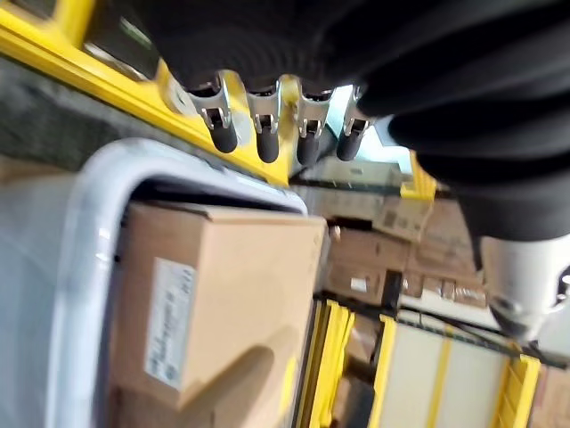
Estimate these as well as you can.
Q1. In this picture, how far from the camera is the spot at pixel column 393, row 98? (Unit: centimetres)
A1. approx. 6.5 centimetres

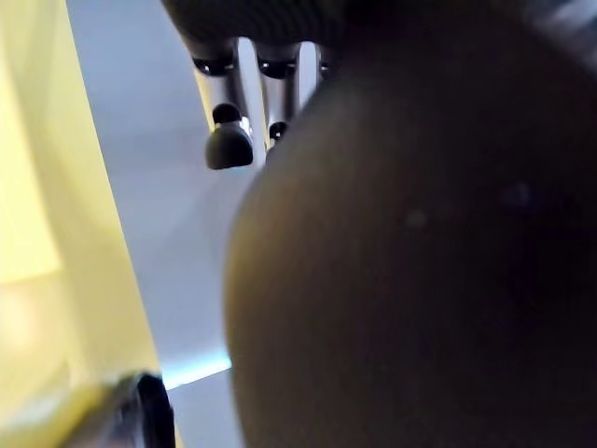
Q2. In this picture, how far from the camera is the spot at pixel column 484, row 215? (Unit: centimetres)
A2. approx. 4.2 centimetres

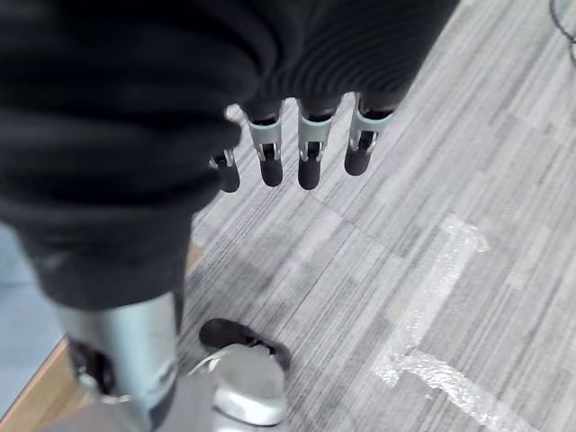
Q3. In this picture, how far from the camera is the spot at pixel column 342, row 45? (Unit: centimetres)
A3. approx. 6.5 centimetres

